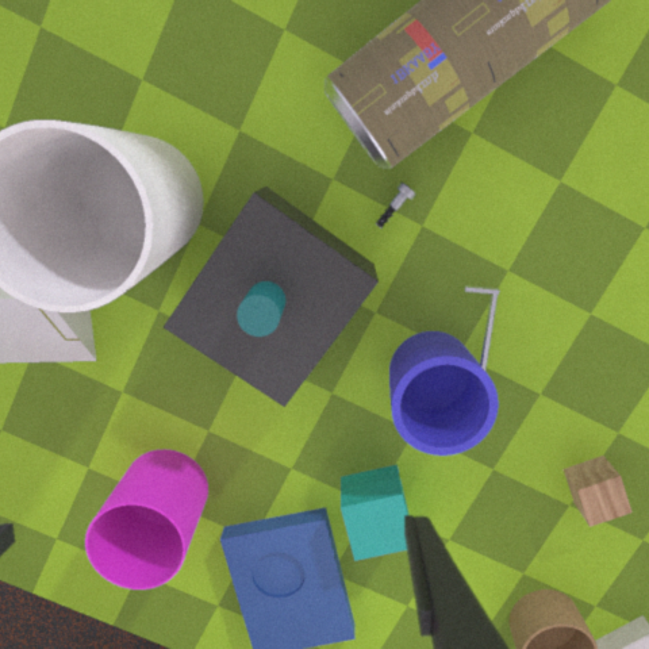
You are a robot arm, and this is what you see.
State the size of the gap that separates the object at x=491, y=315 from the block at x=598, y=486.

Roughly 82 mm.

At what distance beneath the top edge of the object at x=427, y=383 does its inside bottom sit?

Roughly 46 mm.

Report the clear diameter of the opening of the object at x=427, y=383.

Roughly 45 mm.

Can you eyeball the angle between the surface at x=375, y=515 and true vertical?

Roughly 90°.

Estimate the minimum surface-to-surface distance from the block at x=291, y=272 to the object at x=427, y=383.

Roughly 38 mm.

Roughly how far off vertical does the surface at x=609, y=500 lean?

Roughly 90°.

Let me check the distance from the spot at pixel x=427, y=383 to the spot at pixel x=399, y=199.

Roughly 105 mm.

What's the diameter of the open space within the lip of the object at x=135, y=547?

Roughly 49 mm.

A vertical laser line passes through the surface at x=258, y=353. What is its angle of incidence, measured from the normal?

Roughly 0°.

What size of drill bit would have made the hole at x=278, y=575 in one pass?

Roughly 33 mm.

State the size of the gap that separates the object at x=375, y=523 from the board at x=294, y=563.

Roughly 14 mm.

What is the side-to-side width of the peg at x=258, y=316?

Roughly 19 mm.

